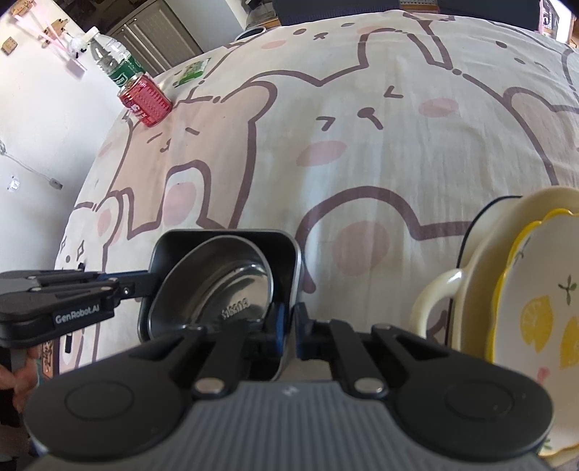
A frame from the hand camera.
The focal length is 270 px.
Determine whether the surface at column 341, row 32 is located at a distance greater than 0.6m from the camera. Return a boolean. False
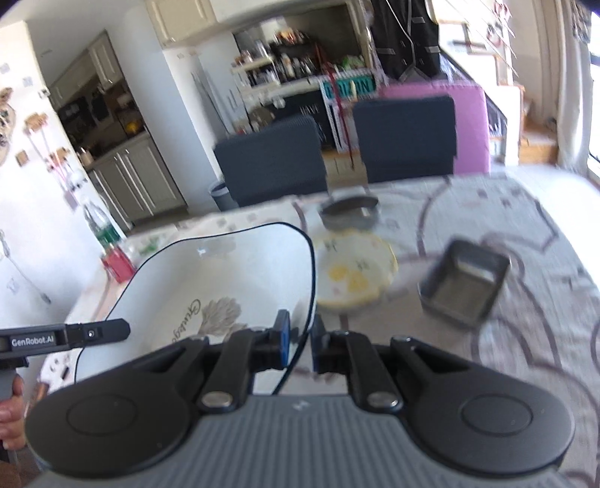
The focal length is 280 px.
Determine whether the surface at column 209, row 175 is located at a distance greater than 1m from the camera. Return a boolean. True
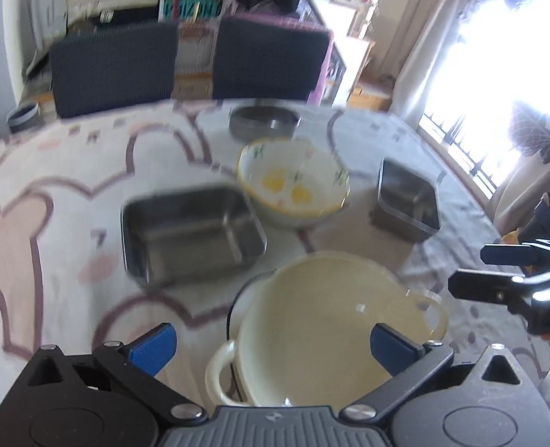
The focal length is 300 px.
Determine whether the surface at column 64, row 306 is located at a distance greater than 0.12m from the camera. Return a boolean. True
